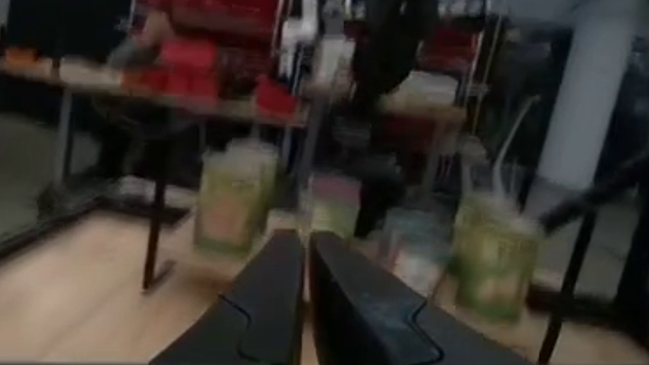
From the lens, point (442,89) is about 2774 mm away.
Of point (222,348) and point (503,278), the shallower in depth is point (222,348).
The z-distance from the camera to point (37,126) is 5034 mm.
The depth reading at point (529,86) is 4906 mm.
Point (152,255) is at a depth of 589 mm.
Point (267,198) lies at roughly 650 mm from the camera.
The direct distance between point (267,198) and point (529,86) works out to 4680 mm.
